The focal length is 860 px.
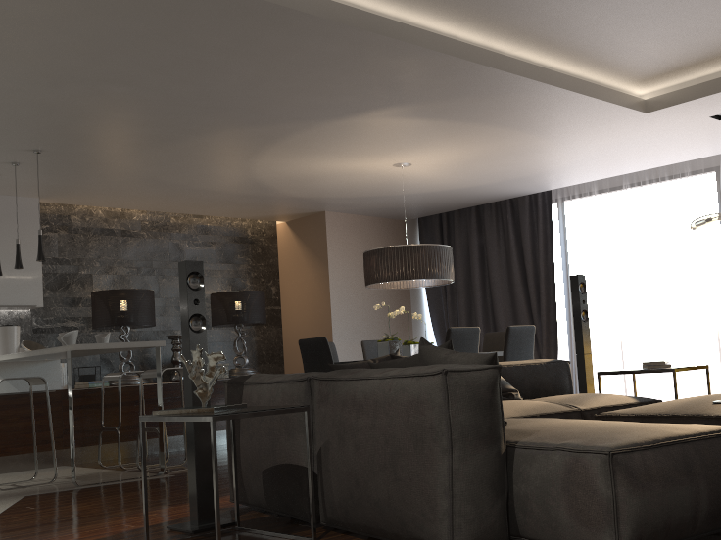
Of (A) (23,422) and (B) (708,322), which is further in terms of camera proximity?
(B) (708,322)

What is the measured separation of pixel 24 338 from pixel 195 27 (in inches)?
198

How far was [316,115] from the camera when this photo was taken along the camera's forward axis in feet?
20.4

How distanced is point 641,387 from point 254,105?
5.32 m

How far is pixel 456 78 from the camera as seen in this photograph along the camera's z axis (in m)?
5.52

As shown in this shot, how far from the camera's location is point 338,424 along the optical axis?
359cm

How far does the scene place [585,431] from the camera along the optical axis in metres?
3.07

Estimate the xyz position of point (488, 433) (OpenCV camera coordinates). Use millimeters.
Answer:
(455, 585, 3028)

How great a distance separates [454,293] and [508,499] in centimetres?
751

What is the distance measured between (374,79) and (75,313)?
15.9 ft

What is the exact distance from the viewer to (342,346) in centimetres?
983

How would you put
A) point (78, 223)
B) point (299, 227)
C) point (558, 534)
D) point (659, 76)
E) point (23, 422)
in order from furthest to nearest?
point (299, 227)
point (78, 223)
point (23, 422)
point (659, 76)
point (558, 534)

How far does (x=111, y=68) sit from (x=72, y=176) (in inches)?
110

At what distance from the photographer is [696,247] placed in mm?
8578

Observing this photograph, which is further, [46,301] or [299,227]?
[299,227]

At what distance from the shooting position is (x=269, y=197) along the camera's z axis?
8994 millimetres

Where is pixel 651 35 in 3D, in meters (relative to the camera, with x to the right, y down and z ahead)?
(1.86, -1.50, 5.38)

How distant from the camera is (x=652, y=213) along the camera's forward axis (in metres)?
8.94

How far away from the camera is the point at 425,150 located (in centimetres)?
732

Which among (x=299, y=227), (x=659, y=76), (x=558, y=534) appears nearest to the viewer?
(x=558, y=534)

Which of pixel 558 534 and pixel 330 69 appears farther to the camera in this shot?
pixel 330 69

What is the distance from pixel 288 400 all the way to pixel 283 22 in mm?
1946

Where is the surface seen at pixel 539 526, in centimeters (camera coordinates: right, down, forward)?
(63, 91, 297)
